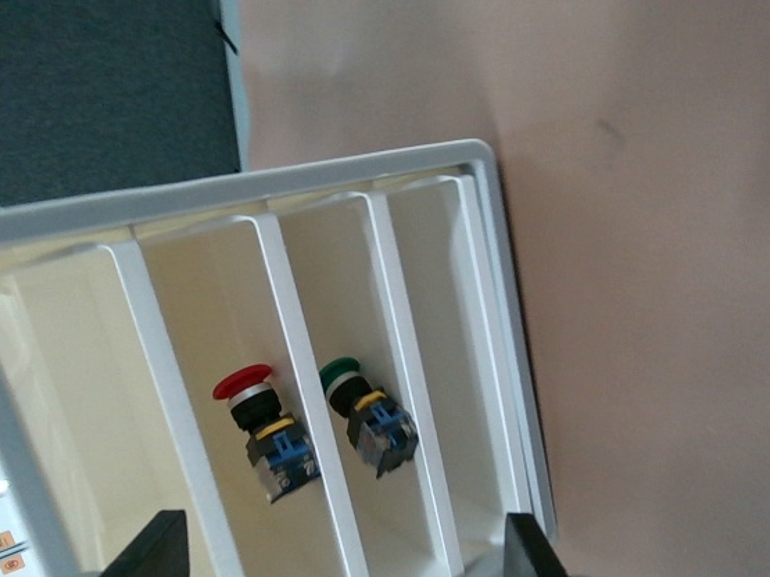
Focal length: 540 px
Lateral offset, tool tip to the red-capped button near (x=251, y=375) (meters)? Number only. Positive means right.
-0.068
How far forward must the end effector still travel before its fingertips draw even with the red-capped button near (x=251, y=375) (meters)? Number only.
0.164
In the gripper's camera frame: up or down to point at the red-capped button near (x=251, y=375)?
up
